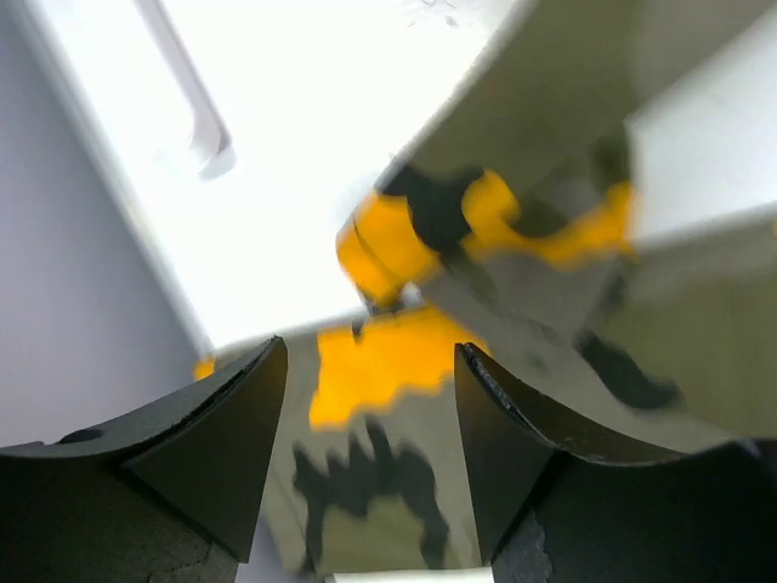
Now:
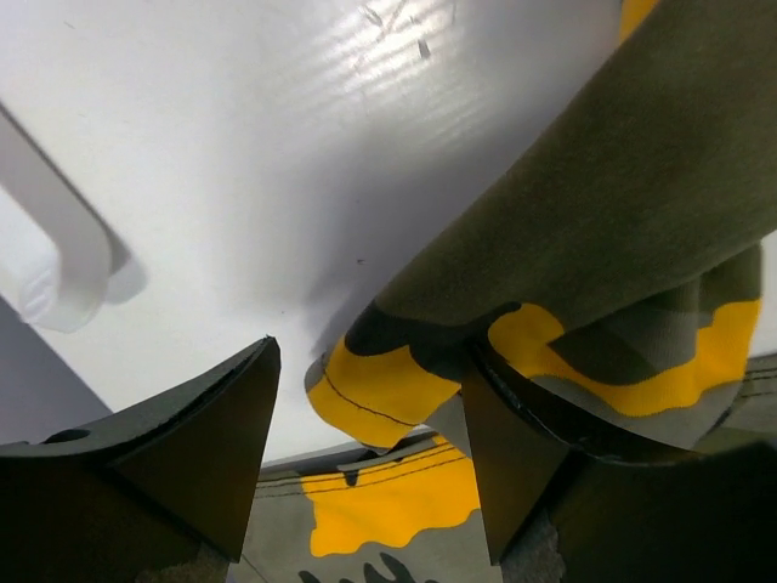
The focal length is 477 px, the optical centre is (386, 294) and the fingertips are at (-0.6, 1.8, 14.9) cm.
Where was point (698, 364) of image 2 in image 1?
[596, 228]
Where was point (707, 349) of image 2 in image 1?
[603, 219]
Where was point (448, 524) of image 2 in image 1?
[425, 382]
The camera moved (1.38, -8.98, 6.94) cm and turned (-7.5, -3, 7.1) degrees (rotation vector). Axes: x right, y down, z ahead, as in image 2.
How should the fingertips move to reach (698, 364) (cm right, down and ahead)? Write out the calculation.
Match in image 1: (596, 228)
Lens distortion: small
With the camera's turn undone = (596, 228) rotated by (7.5, 3, -7.1) degrees = (619, 132)
Shift in y = 132 − 364 = -232 px
Pixels from centre = 132 − 294 = -162 px
Depth = (focal length × move down − pixels from centre × move ahead) / shift = (477 × (-8.98) − (-162) × 6.94) / (-232) = (-4283.46 − (-1124.28)) / (-232) = -3159.18 / (-232) = 13.6 cm
Right of the camera = (x − centre x) × depth / focal length = (698 − 386) × 13.6 / 477 = 8.9 cm
Down from the camera = (y − centre y) × depth / focal length = (364 − 294) × 13.6 / 477 = 2.0 cm
From the fingertips = (right, down, depth) − fingertips = (8.9, 2.0, 13.6) − (-0.6, 1.8, 14.9) = (9.5, 0.2, -1.3) cm
Between the fingers? no
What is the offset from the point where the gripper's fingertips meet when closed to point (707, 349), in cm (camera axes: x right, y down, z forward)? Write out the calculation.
Match in image 1: (603, 219)
Lens distortion: small
With the camera's turn undone = (603, 219) rotated by (7.5, 3, -7.1) degrees = (626, 121)
Shift in y = 121 − 349 = -228 px
Pixels from centre = 121 − 294 = -173 px
Depth = (focal length × move down − pixels from centre × move ahead) / shift = (477 × (-8.98) − (-173) × 6.94) / (-228) = (-4283.46 − (-1200.62)) / (-228) = -3082.84 / (-228) = 13.5 cm
Right of the camera = (x − centre x) × depth / focal length = (707 − 386) × 13.5 / 477 = 9.1 cm
Down from the camera = (y − centre y) × depth / focal length = (349 − 294) × 13.5 / 477 = 1.6 cm
From the fingertips = (right, down, depth) − fingertips = (9.1, 1.6, 13.5) − (-0.6, 1.8, 14.9) = (9.7, -0.2, -1.4) cm
Between the fingers? no
